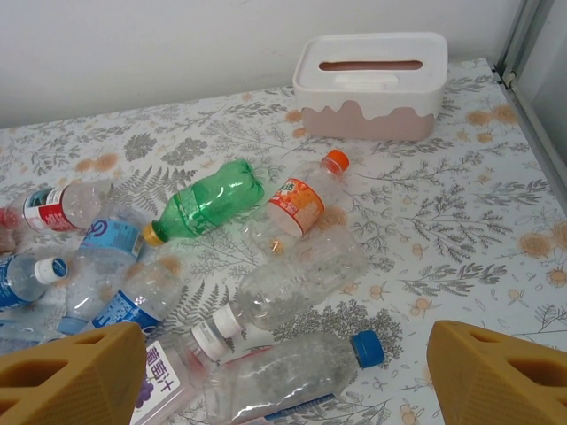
If you scatter-plot the objects' pixel coordinates on matplotlib's default y-up axes without inverting them, which of the green bottle seen at (215, 198) or the blue-capped bottle seen at (27, 274) is plotted lower?
[a] the green bottle [b] the blue-capped bottle
Answer:
[a] the green bottle
When shrinking the frame from the right edge only, which survives the crop longest, the blue-capped bottle seen at (27, 274) or the green bottle seen at (215, 198)?
[a] the green bottle [b] the blue-capped bottle
Answer:
[b] the blue-capped bottle
After a horizontal flip of the picture, would the blue-capped bottle seen at (27, 274) sit further to the right or left than the green bottle seen at (215, 198)?
[a] right [b] left
Answer:
[a] right
